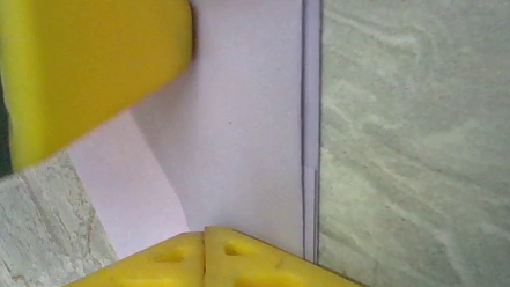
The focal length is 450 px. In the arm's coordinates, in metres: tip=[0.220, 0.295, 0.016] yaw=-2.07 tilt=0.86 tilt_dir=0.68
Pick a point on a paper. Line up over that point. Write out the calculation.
Paper: at (207, 152)
Spot straight below the gripper: (219, 246)
Error right in the picture ~ -0.002 m
Error up in the picture ~ 0.021 m
Picture right, in the arm's axes = (cos(yaw), sin(yaw)) = (cos(-2.07), sin(-2.07)) = (-0.479, -0.878)
Picture up, in the arm's axes = (-sin(yaw), cos(yaw)) = (0.878, -0.479)
Move = error right * picture right + error up * picture up = -0.002 * (-0.479, -0.878) + 0.021 * (0.878, -0.479) = (0.019, -0.008) m
Target = tip + move = (0.220, 0.295) + (0.019, -0.008) = (0.239, 0.287) m
Length of the move = sqrt(0.019**2 + (-0.008)**2) = 0.021 m
Already lined up (within 0.02 m)? 0.021 >= 0.02, so no
